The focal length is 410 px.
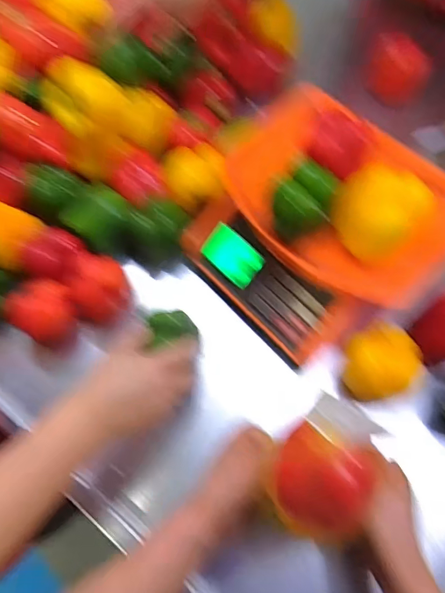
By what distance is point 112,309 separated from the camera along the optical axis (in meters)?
0.568

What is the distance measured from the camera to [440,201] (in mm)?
493

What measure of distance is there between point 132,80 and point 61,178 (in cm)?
18.6

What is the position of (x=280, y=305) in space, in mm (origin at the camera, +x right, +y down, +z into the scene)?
(74, 11, 533)

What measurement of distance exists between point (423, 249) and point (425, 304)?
8.4cm

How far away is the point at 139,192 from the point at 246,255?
188 millimetres

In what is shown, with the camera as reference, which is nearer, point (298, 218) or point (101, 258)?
point (298, 218)

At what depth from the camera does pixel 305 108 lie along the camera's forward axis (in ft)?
1.870

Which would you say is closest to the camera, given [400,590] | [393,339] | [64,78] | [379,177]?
[400,590]

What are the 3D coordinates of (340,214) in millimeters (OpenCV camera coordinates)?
(131, -91, 461)

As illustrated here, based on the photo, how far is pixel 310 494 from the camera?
286mm

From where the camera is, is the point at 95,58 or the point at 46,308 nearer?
the point at 46,308

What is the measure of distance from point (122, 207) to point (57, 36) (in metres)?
0.343

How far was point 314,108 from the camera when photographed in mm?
570

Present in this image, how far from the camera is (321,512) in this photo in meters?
0.285

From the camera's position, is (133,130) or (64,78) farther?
(133,130)

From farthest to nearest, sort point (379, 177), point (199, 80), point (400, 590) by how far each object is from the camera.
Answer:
point (199, 80) > point (379, 177) > point (400, 590)

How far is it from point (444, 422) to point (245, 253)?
331 mm

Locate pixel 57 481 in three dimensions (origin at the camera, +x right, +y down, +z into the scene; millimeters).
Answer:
(-142, 159, 358)

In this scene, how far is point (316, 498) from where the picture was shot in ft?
0.930

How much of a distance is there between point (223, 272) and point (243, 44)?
1.375ft

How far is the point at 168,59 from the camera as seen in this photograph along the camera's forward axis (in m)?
0.643

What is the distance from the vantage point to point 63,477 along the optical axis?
0.361 metres
